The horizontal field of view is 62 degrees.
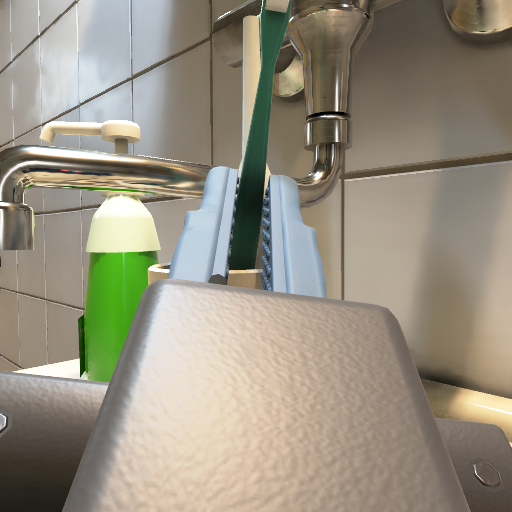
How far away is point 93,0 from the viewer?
1.932 ft

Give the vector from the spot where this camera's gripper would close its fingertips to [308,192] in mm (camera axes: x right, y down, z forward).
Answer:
(30, -9, 64)

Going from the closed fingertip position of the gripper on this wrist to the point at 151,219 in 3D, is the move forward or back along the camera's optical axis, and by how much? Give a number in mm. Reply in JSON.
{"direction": "forward", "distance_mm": 105}

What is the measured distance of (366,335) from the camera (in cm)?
4.7

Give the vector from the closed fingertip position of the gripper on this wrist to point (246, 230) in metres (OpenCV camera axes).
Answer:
(-0.002, 0.015, 0.000)

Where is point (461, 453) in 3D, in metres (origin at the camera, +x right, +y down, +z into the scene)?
(0.030, 0.029, 0.062)

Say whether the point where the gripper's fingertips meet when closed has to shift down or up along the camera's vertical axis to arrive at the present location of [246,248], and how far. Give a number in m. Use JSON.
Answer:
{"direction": "down", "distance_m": 0.023}

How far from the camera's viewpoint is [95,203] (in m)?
0.604

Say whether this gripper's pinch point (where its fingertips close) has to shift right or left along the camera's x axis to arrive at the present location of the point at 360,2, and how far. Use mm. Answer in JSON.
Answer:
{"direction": "right", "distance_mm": 57}

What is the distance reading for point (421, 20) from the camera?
27.4 cm

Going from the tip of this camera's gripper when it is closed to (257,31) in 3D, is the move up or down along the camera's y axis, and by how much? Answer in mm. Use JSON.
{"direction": "up", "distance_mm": 73}

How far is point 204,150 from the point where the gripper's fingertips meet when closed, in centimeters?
28.1

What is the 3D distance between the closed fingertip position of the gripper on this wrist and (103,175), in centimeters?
6.2

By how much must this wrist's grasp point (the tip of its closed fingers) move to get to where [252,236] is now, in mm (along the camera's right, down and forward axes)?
(1, 18, 0)

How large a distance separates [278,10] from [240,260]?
3.73 inches

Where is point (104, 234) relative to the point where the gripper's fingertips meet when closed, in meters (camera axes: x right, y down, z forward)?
(-0.086, 0.013, 0.081)

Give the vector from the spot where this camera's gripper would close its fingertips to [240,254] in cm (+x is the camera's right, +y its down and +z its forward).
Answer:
(-0.4, 2.5, 0.1)

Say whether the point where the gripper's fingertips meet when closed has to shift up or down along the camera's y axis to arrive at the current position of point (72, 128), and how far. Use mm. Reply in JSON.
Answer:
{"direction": "up", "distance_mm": 54}
